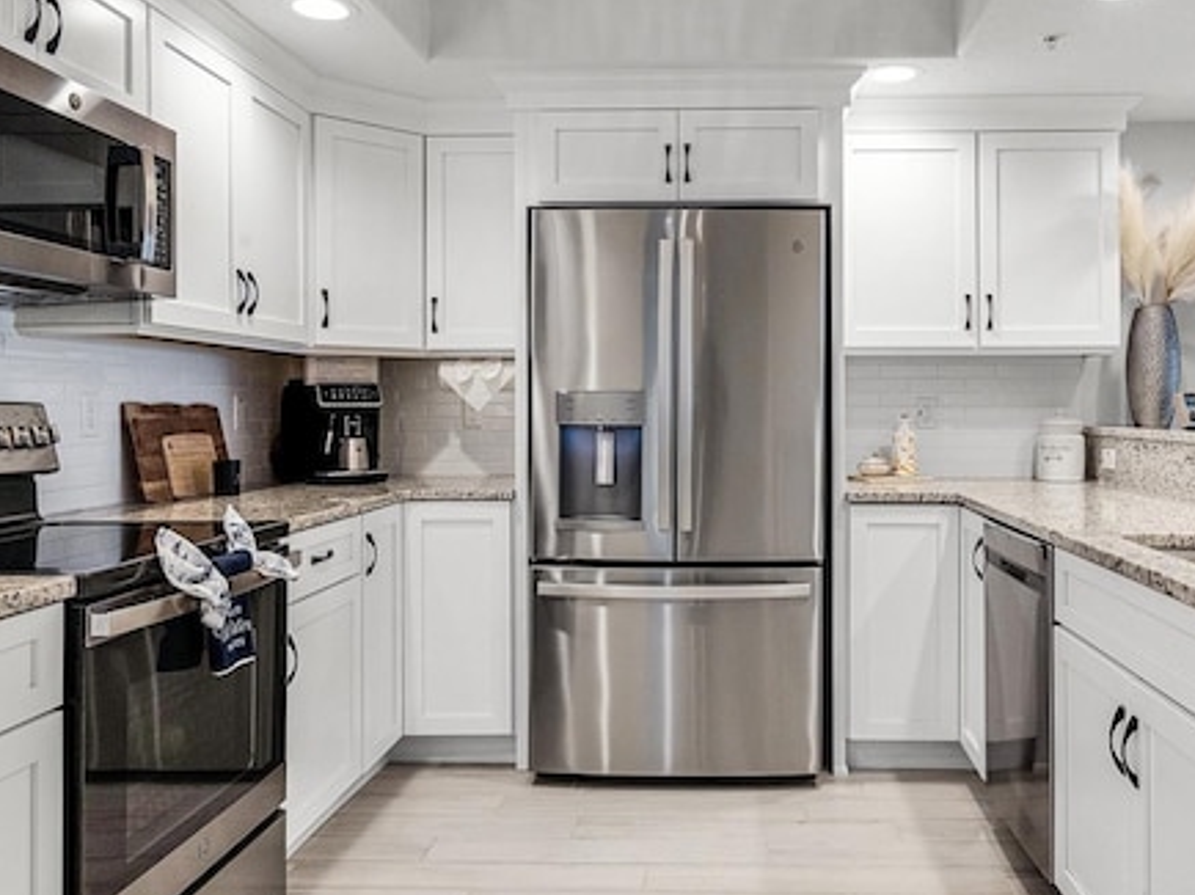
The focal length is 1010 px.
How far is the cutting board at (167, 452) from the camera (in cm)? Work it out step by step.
Edges: (124, 451), (227, 451)
Physical size ~ 28.1 cm
Size in pixels = 227 - 124 = 103 px
Depth = focal length * physical size / size in pixels = 1010 * 28.1 / 103 = 275.5 cm
